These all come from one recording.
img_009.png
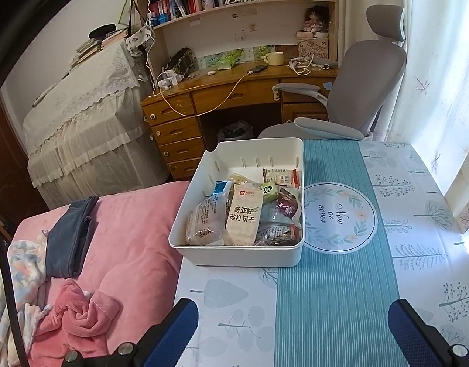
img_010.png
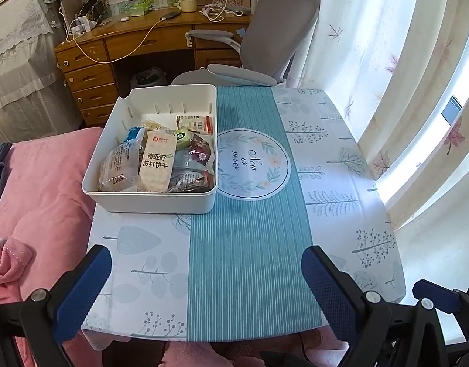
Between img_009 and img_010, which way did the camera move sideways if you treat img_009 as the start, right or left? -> Right.
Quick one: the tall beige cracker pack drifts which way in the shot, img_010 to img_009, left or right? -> Right.
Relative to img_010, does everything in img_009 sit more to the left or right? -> Right.
